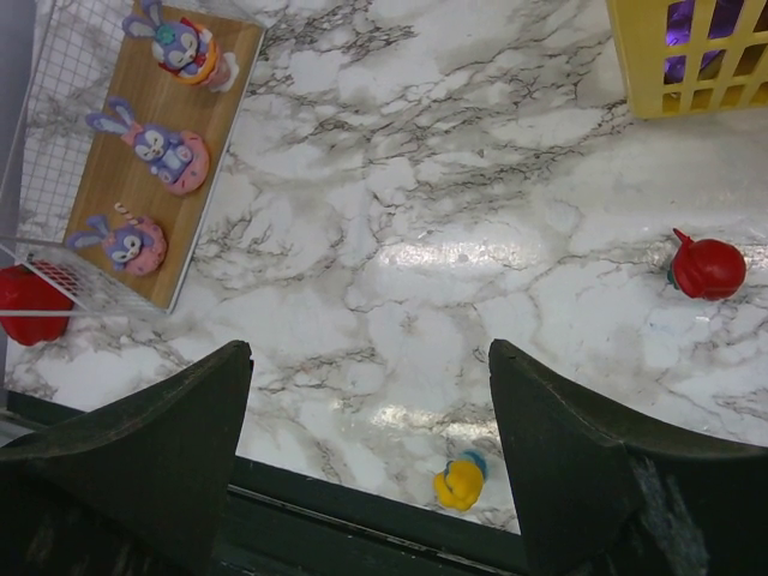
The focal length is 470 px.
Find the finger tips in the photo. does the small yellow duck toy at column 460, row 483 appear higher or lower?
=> lower
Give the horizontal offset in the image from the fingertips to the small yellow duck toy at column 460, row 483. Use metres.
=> right 0.053 metres
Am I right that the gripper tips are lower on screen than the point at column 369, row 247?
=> yes
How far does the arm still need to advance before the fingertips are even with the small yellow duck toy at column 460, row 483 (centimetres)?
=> 1.8 centimetres
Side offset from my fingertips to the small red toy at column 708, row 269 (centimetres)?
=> right 18.1 centimetres
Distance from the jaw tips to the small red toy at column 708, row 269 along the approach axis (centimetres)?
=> 8.9 centimetres
